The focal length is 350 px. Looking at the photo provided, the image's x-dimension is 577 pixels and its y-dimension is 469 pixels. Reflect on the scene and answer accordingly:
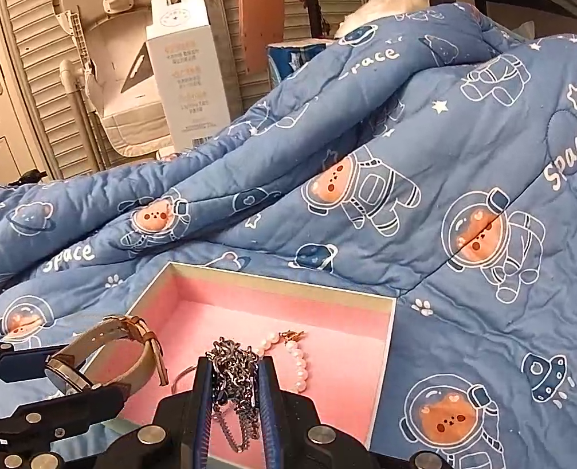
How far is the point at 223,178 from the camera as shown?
366 millimetres

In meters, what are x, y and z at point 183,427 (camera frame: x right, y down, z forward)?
(-0.025, 0.047, 0.074)

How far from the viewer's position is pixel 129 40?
113.1 centimetres

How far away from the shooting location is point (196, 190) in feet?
1.208

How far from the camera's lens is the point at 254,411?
0.101 m

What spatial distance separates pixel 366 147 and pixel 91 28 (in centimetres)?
125.3

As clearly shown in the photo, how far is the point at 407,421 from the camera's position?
21.6 cm

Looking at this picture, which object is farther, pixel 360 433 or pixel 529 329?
pixel 529 329

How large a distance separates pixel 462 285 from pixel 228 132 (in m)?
0.339

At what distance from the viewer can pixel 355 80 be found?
0.352 meters

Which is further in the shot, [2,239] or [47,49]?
[47,49]

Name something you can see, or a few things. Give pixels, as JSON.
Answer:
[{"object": "chain", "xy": [235, 370]}]

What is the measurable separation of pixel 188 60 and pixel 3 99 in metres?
1.782

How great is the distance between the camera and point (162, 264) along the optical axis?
1.205 feet

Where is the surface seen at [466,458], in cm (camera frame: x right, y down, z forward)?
(13.1, 14.6, 18.4)

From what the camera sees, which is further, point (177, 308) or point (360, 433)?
point (177, 308)

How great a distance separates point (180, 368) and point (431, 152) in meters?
0.279

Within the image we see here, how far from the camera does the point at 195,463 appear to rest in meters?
0.062
